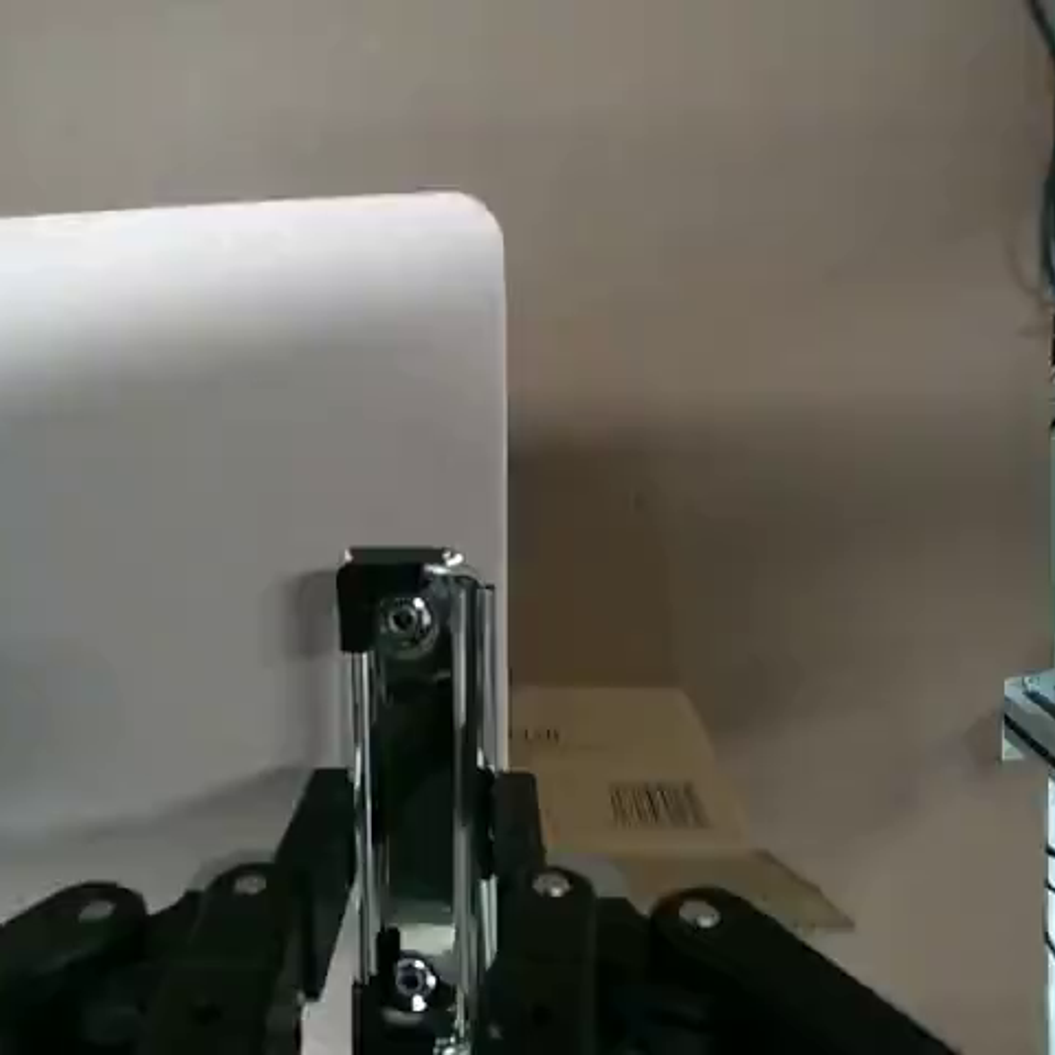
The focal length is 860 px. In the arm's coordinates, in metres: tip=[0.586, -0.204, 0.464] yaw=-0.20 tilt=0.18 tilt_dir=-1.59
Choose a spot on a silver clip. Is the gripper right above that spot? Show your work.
Silver clip: at (407, 728)
Spot straight below the gripper: (426, 816)
Offset right in the picture: about -0.002 m
Offset up in the picture: about 0.022 m
Picture right, in the arm's axes = (cos(yaw), sin(yaw)) = (cos(-0.20), sin(-0.20)) = (0.980, -0.199)
Picture up, in the arm's axes = (-sin(yaw), cos(yaw)) = (0.199, 0.980)
Move = offset right * picture right + offset up * picture up = -0.002 * (0.980, -0.199) + 0.022 * (0.199, 0.980) = (0.002, 0.022) m
New position = tip + move = (0.586, -0.204) + (0.002, 0.022) = (0.588, -0.182) m
Length of the move = sqrt(0.002^2 + 0.022^2) = 0.022 m
Lined up (within 0.02 m)? 0.022 >= 0.02, so no
